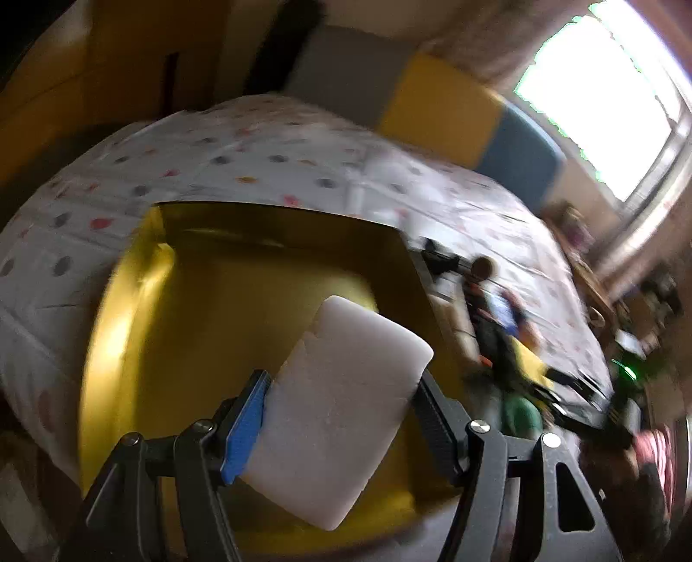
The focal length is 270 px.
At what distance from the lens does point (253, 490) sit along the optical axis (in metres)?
0.148

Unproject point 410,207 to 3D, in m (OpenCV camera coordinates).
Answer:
(0.128, -0.172, 0.454)

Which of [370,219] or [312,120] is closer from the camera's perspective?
[370,219]

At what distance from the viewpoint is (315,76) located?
0.679 metres

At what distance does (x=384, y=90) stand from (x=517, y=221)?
2.000ft

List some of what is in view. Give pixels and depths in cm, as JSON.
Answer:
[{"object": "dotted white tablecloth", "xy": [242, 151], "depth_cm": 38.2}, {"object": "gold-lined box", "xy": [143, 311], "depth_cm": 19.1}, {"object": "sponge block", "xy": [342, 407], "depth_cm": 10.5}]

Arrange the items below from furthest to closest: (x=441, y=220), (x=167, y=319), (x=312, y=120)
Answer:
(x=312, y=120) > (x=441, y=220) > (x=167, y=319)

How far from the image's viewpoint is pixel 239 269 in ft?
0.821

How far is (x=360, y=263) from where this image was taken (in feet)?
1.018

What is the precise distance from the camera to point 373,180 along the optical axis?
1.508 ft

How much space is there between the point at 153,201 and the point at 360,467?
0.361m

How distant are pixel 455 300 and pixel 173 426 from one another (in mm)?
306

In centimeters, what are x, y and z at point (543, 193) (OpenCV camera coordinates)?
(84.0, -44.9, 79.5)

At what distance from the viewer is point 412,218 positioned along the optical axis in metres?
0.430

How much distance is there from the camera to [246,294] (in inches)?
9.38

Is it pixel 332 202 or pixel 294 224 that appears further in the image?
pixel 332 202

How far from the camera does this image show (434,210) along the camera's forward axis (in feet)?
1.622

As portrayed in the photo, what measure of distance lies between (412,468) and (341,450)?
0.140 m
